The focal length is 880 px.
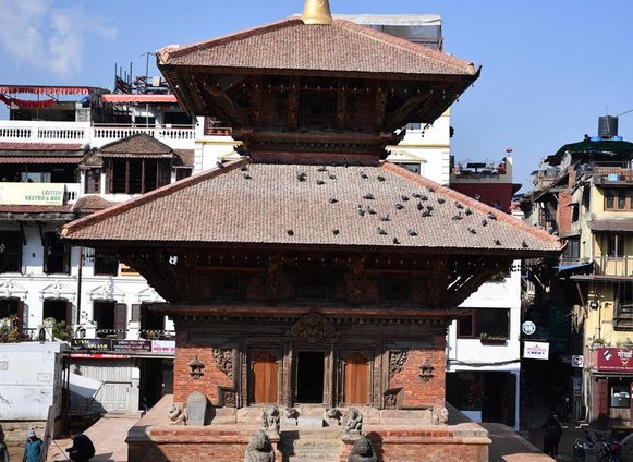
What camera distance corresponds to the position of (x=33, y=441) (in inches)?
951

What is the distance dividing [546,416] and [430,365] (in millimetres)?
26934

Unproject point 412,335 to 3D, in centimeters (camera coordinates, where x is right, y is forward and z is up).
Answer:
(238, 2178, -258)

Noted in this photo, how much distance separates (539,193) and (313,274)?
3613cm

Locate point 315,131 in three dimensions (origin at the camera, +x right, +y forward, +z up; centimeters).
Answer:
(-3, 2311, 262)

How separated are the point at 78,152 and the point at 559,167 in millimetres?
30269

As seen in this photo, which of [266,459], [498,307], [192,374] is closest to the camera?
[266,459]

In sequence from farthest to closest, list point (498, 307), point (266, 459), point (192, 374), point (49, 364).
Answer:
point (498, 307)
point (49, 364)
point (192, 374)
point (266, 459)

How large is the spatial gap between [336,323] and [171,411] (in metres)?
4.52

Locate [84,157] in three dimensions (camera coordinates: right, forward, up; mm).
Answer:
(-11460, 43294, 3632)

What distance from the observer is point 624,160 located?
49634mm

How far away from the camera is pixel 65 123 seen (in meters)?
44.9

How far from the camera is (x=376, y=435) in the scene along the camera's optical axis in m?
20.6

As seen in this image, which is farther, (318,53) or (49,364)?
(49,364)

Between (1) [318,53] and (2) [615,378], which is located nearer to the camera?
(1) [318,53]

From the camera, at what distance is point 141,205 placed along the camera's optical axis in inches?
822

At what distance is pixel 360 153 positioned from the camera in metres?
23.3

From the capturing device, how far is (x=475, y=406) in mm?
40970

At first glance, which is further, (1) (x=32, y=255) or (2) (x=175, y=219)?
(1) (x=32, y=255)

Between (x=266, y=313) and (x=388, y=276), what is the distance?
3.16m

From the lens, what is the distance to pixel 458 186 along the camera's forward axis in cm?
4758

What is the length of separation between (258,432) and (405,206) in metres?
6.84

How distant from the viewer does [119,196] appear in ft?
136
